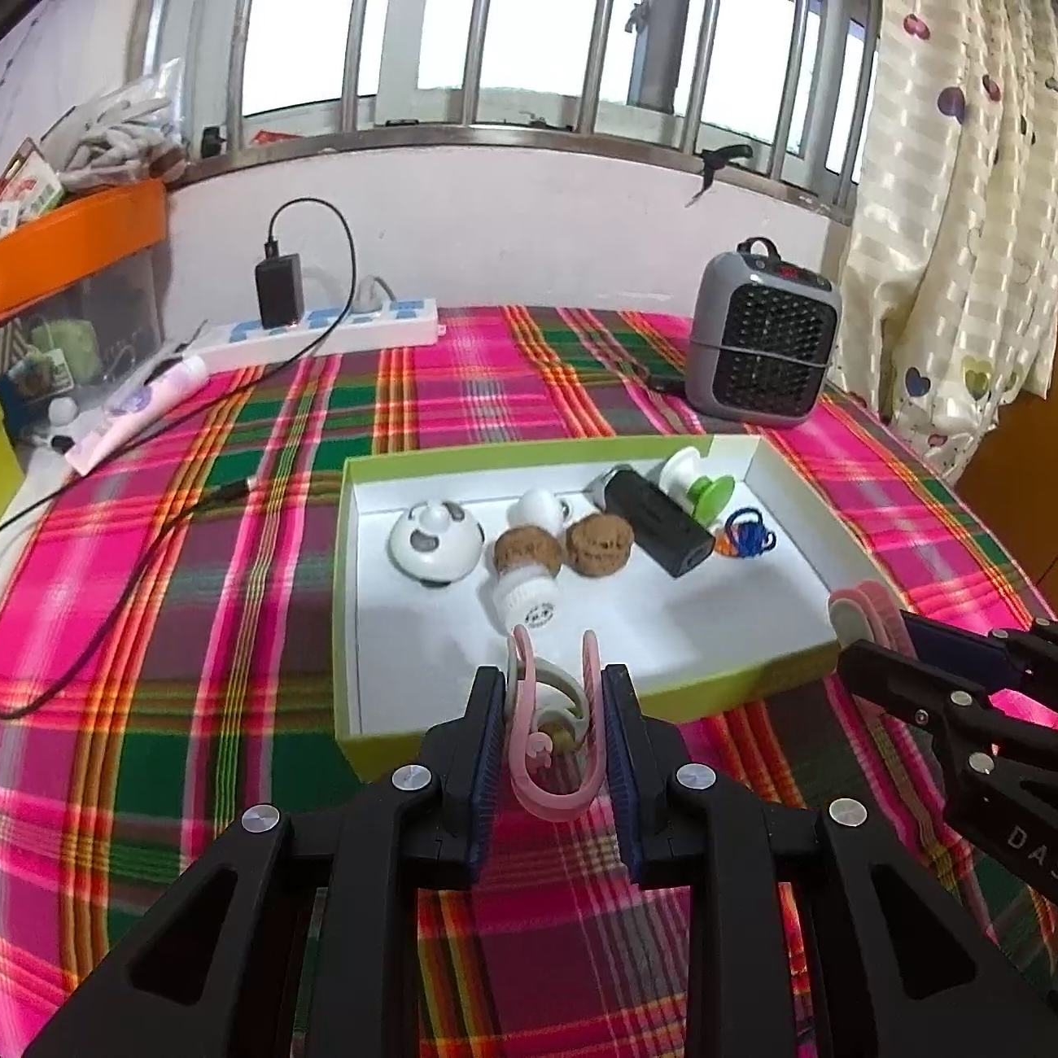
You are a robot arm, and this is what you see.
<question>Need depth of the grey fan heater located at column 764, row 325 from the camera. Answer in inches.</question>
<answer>12 inches</answer>
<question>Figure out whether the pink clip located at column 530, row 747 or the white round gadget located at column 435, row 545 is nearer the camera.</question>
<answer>The pink clip</answer>
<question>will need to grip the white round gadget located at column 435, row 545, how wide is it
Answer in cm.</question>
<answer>4 centimetres</answer>
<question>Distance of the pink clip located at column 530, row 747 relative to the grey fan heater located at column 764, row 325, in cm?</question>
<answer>33 centimetres</answer>
